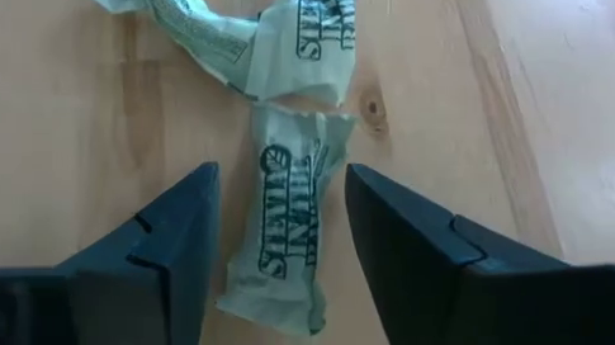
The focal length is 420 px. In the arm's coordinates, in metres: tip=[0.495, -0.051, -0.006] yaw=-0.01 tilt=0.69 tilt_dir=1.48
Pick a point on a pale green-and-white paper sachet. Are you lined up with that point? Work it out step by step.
Pale green-and-white paper sachet: pixel (284, 211)
Spot straight below the gripper: (291, 186)
Gap right in the image ≈ -0.002 m
Gap up in the image ≈ -0.008 m
Image right, in the arm's axes = (cos(yaw), sin(yaw)) = (cos(-0.01), sin(-0.01)) = (1.000, -0.010)
Image up, in the arm's axes = (-sin(yaw), cos(yaw)) = (0.010, 1.000)
Move = gap right · image right + gap up · image up = -0.002 · (1.000, -0.010) + (-0.008) · (0.010, 1.000) = (-0.002, -0.008) m
Goal = tip + move = (0.495, -0.051) + (-0.002, -0.008) = (0.493, -0.059) m
Distance to move = √((-0.002)² + (-0.008)²) = 0.008 m
Lined up (within 0.02 m)? 0.008 < 0.02, so yes
